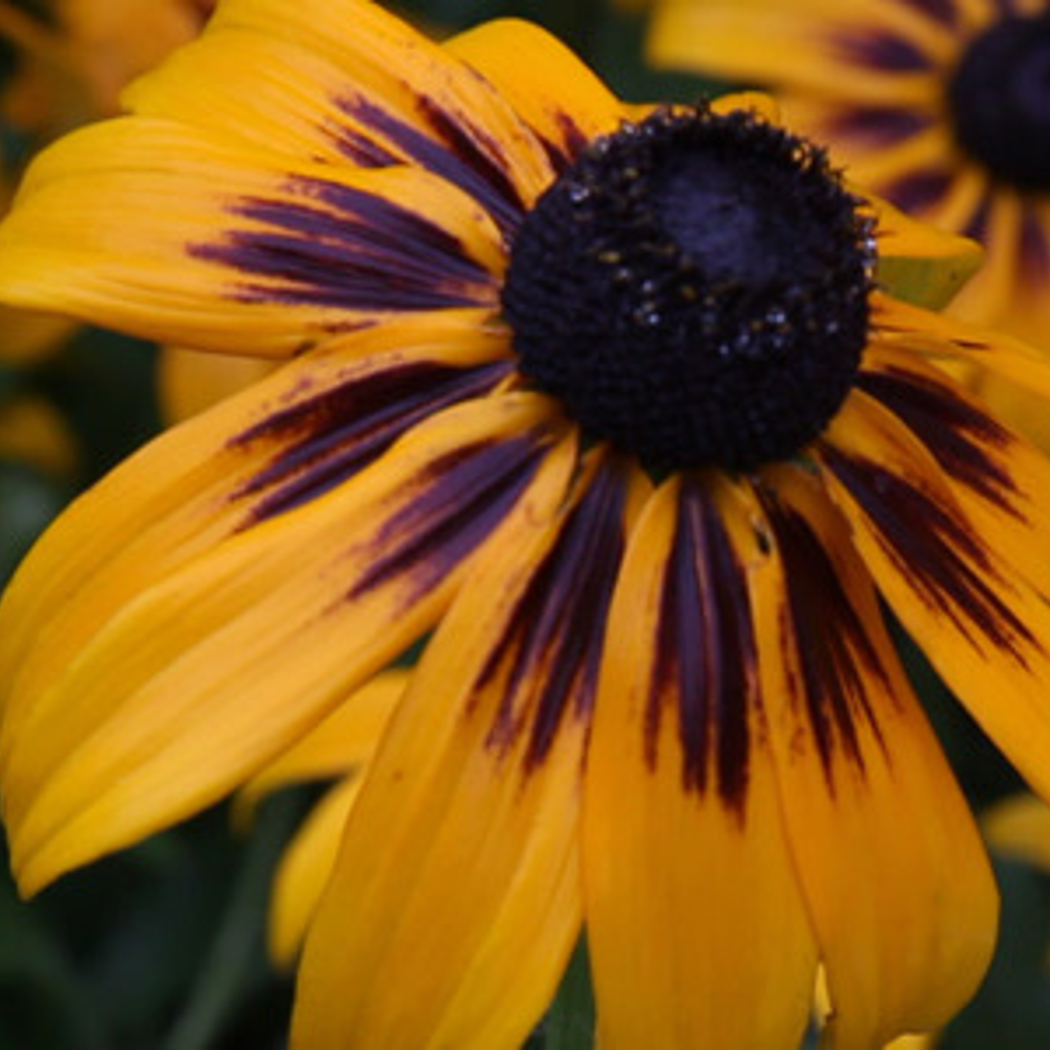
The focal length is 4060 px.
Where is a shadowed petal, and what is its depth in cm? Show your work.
Location: (253, 635)
Endpoints: (8, 817), (554, 418)
Size in the image = √((554 − 8)² + (817 − 418)²) = 676 px
Physical size ≈ 3.6 cm
Depth = focal length × physical size / size in the image = 4060 × 3.6 / 676 = 21.6 cm
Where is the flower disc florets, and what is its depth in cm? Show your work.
Location: (694, 292)
Endpoints: (505, 285), (869, 292)
Size in the image = √((869 − 505)² + (292 − 285)²) = 364 px
Physical size ≈ 2.1 cm
Depth = focal length × physical size / size in the image = 4060 × 2.1 / 364 = 23.4 cm
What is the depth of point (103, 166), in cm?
23.3
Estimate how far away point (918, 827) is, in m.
0.224
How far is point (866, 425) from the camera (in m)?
0.241
